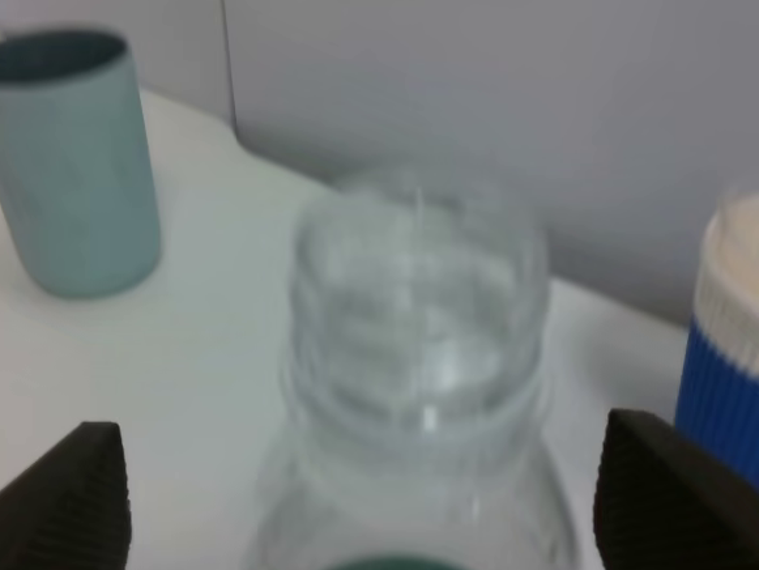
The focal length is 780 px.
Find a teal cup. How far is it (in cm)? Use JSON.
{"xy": [51, 98], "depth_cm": 29.6}
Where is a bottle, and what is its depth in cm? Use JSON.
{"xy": [412, 493], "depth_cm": 27.6}
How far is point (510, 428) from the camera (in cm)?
29.8
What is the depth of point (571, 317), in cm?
36.1
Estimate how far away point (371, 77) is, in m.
0.42
